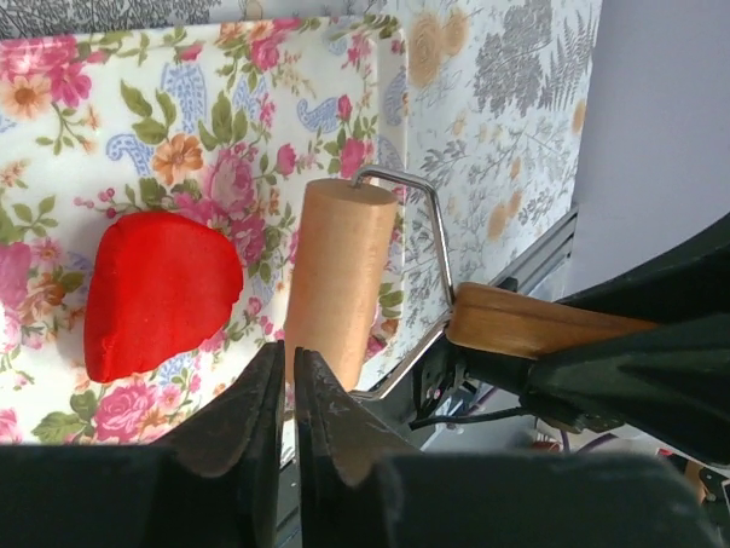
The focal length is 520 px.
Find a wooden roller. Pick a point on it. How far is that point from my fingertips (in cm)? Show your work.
Where the fingertips would meet: at (289, 361), depth ≈ 14.9 cm
Wooden roller: at (349, 211), depth ≈ 20.4 cm
Ahead = object depth - fingertip depth = 20.4 - 14.9 = 5.5 cm
Right of the fingertips ≈ 2.3 cm
Down from the fingertips ≈ -5.2 cm
Distance = sqrt(ahead^2 + right^2 + down^2) = sqrt(5.5^2 + 2.3^2 + (-5.2)^2) = 7.9 cm
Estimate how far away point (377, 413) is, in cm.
42.6
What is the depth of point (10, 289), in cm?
18.8
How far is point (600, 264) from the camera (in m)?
0.721
